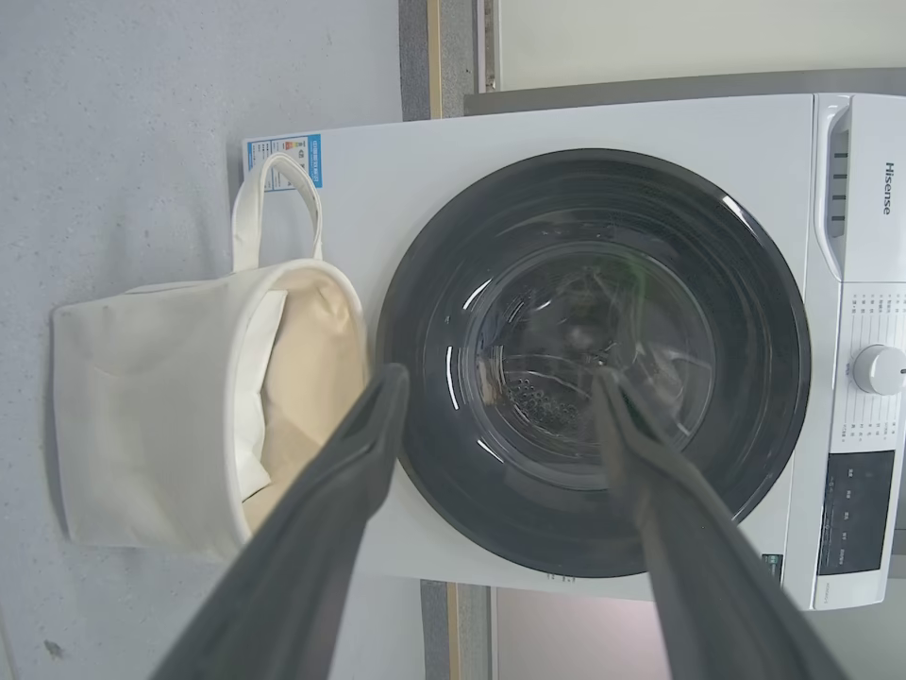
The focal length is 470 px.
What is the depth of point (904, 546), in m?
1.312
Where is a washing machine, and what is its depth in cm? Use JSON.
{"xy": [670, 242], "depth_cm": 52.3}
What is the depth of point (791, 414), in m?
0.483
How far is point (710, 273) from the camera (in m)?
0.511
